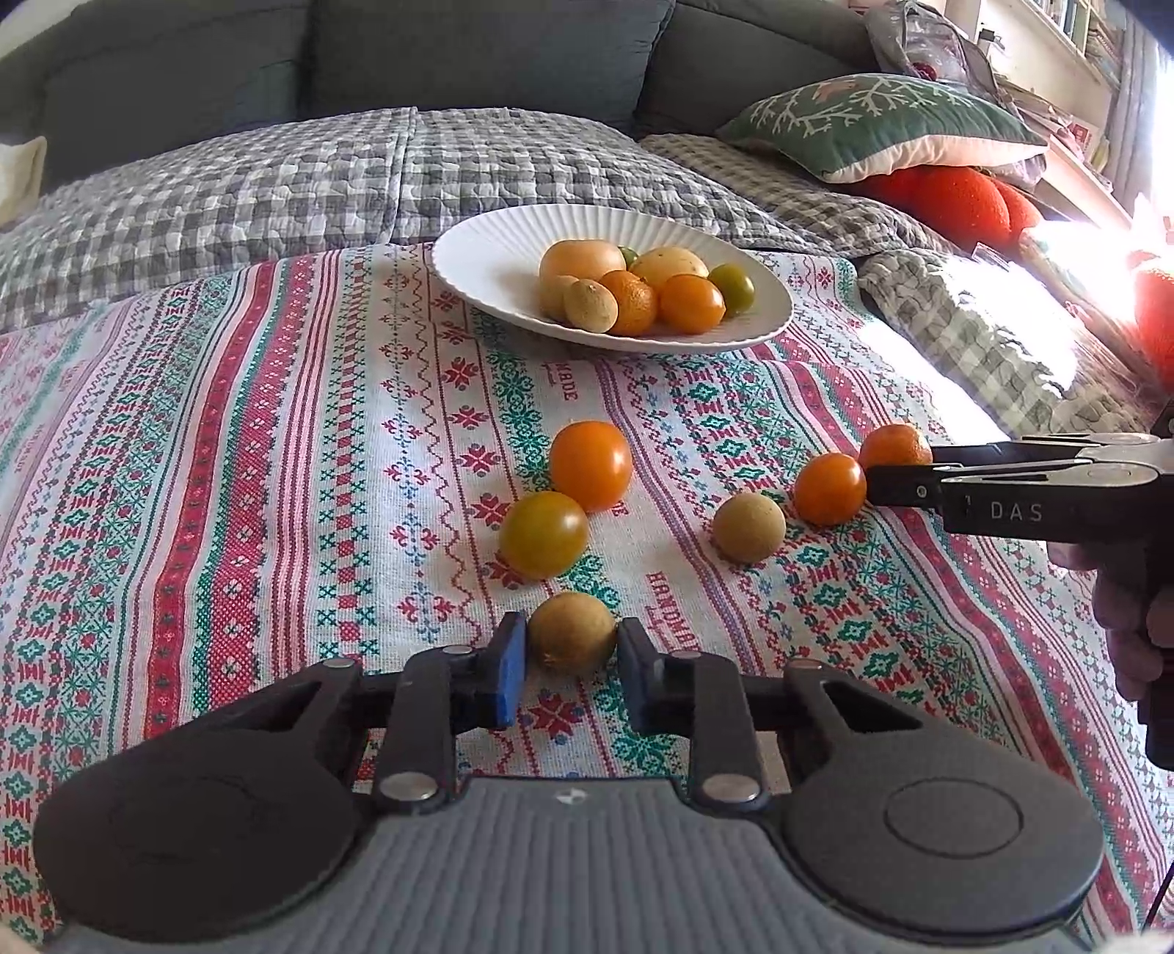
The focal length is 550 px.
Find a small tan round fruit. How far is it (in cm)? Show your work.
Pixel: (572, 640)
Edges: (572, 591), (572, 674)
Size in pixels = 674 - 591 = 83 px
True size ~ 2.3 cm
Depth = focal length * true size / size in pixels = 550 * 2.3 / 83 = 15.2 cm
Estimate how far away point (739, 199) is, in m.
0.429
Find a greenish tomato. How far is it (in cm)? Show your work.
Pixel: (543, 535)
Edges: (510, 567), (575, 501)
Size in pixels = sqrt((575 - 510)**2 + (567 - 501)**2) = 93 px
True size ~ 3.1 cm
Depth = focal length * true size / size in pixels = 550 * 3.1 / 93 = 18.3 cm
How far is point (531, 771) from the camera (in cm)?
13.8
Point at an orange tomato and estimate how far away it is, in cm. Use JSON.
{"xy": [829, 488], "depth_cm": 20.9}
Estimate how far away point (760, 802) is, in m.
0.058
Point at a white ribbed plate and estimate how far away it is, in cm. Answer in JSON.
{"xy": [477, 264], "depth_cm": 29.7}
